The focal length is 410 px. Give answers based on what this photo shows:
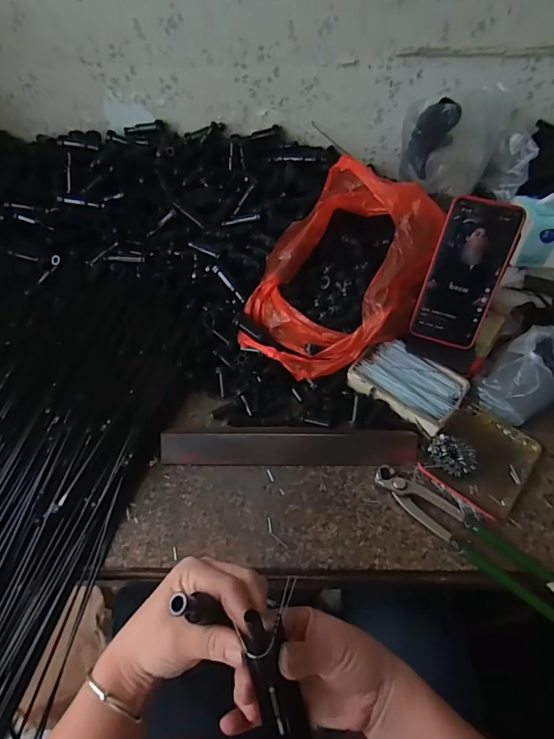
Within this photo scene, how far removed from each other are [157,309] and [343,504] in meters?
0.337

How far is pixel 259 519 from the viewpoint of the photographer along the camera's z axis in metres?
0.430

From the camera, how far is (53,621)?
0.372 m

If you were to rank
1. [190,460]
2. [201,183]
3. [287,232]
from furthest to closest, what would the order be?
[201,183] → [287,232] → [190,460]

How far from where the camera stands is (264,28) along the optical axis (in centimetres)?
60.1

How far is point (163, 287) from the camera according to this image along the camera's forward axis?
56.9 centimetres

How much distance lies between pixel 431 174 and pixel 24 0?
63.0 centimetres

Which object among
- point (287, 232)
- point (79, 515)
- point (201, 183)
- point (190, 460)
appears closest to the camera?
point (79, 515)

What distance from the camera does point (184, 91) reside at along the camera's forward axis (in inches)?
26.12

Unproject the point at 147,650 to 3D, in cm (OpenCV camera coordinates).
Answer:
(-8.8, 19.2, 28.2)

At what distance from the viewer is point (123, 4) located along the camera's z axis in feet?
1.907

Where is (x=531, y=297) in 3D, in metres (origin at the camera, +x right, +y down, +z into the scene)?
(0.394, -0.112, 0.641)

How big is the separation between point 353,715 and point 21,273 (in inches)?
24.91

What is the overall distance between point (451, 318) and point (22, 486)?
1.655ft

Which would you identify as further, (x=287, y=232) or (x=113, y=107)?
(x=113, y=107)

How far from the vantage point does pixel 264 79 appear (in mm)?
651

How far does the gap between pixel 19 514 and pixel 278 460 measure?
263 millimetres

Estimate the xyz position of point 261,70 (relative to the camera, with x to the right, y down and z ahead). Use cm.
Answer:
(-2.4, -46.4, 64.1)

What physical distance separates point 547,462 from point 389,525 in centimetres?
20.4

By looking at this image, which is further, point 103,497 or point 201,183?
point 201,183

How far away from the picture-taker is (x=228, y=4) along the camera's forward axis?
579 millimetres

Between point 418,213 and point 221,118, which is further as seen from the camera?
point 221,118

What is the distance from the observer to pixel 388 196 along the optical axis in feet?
1.652
